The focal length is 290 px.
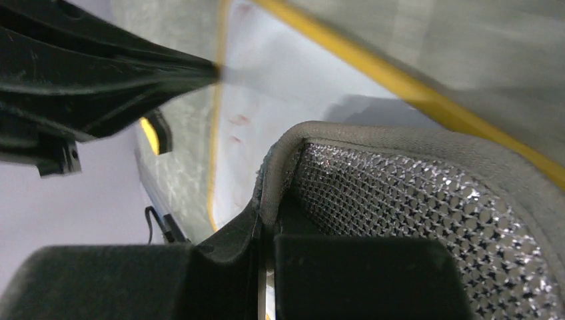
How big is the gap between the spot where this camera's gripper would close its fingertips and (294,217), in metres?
0.05

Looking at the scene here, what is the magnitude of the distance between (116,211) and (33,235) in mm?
140

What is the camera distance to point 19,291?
0.098ft

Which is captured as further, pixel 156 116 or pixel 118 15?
pixel 118 15

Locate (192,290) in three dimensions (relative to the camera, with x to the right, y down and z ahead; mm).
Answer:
(-11, 16, 34)

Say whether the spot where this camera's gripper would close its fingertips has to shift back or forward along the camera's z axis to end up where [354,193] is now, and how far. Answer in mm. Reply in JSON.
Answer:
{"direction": "back", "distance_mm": 51}

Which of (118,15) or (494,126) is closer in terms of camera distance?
(494,126)

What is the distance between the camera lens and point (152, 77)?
148 mm

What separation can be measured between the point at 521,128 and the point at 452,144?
0.053ft

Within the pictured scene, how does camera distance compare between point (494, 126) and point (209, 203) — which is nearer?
point (494, 126)

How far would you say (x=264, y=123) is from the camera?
163 mm

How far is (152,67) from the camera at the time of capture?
14.8 centimetres

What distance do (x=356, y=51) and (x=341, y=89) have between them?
0.01 m

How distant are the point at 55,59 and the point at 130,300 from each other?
0.404 feet

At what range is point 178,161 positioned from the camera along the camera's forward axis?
343mm

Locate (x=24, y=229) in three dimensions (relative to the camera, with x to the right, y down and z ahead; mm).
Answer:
(-477, 129, 519)

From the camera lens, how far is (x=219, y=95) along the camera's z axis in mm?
203

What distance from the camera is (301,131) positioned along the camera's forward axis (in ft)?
0.34

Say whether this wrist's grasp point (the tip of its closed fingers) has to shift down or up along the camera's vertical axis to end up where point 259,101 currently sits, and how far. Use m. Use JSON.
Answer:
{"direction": "up", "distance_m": 0.051}

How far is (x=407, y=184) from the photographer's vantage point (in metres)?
0.08

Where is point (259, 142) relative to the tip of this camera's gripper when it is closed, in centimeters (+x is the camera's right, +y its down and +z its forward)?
(-1.1, -2.8, 2.3)

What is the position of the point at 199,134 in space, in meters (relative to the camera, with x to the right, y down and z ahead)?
(-0.080, -0.022, 0.261)

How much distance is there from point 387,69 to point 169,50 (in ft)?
0.39

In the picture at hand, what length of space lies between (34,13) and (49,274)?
125mm

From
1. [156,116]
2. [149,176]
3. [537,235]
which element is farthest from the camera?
[149,176]

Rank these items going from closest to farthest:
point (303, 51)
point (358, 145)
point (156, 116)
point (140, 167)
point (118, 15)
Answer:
point (358, 145) < point (303, 51) < point (156, 116) < point (118, 15) < point (140, 167)

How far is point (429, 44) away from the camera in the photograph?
0.273ft
